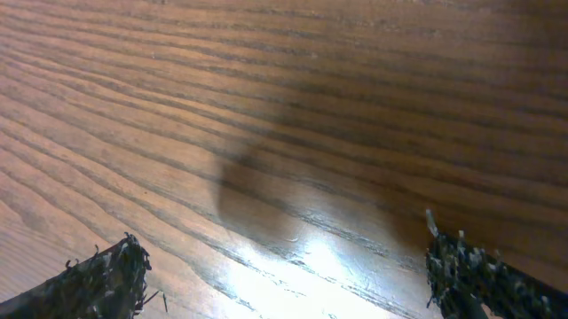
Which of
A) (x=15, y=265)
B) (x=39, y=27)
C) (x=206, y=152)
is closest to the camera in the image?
(x=206, y=152)

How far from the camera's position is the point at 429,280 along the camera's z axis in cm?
9.5

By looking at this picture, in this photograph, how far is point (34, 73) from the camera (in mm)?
156

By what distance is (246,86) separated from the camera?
4.48 inches

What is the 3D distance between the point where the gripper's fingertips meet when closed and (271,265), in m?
0.023

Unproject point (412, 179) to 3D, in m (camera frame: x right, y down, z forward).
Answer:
(0.044, 0.007, 0.096)

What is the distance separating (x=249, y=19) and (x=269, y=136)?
4.6 cm

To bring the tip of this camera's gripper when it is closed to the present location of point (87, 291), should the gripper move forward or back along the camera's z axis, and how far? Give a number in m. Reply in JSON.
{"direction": "back", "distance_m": 0.024}

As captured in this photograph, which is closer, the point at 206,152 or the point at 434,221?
the point at 434,221

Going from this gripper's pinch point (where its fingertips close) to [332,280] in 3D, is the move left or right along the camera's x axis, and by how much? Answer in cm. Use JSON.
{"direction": "right", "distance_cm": 1.9}

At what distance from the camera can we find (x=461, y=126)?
0.296ft

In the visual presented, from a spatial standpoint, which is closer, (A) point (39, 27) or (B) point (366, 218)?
(B) point (366, 218)

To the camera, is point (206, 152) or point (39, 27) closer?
point (206, 152)

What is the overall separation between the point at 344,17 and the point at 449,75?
0.040 meters

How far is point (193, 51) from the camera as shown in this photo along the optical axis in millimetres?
121

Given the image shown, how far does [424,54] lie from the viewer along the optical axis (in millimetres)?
92

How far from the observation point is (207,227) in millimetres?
125

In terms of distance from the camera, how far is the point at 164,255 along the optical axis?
0.133m

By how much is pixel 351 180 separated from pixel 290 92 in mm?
39

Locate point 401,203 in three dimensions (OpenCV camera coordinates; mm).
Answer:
(41, 15, 97)

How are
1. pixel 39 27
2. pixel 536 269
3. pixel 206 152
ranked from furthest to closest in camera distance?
pixel 39 27 > pixel 206 152 > pixel 536 269

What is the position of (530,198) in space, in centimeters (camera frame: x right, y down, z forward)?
(7.4, 1.2, 8.5)

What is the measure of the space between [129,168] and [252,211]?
67 mm

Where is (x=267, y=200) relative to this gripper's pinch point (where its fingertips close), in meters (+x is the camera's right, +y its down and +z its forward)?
(-0.005, -0.018, 0.019)

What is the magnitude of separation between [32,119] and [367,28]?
18.1 centimetres

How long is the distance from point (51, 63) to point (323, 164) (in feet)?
0.506

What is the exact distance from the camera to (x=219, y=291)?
125mm
